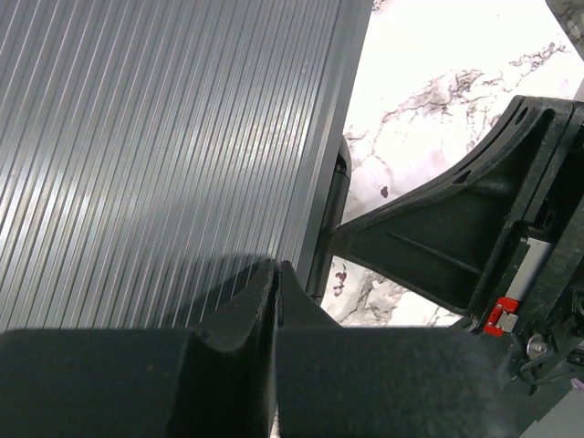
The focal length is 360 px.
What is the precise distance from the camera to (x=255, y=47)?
0.148 meters

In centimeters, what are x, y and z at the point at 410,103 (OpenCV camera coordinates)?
(10.0, -10.4, 31.0)

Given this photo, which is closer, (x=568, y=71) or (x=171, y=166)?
(x=171, y=166)

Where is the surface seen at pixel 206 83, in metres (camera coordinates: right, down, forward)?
(-0.035, -0.055, 0.140)

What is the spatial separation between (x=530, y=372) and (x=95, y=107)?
435mm

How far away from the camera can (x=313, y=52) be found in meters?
0.158

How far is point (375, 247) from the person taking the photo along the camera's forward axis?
0.191 metres

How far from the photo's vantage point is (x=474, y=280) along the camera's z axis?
16.8 centimetres

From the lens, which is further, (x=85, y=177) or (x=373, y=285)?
(x=373, y=285)

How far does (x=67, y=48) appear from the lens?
121 mm

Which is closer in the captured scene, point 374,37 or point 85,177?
point 85,177

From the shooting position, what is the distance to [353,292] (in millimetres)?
285

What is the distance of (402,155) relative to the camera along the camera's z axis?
0.306m

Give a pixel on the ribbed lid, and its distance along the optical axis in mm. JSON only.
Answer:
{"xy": [164, 137], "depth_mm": 134}

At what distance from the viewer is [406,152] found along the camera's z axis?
30.8 centimetres

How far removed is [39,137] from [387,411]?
0.136 metres

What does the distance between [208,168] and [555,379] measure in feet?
1.429

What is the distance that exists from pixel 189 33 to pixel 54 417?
0.141 meters
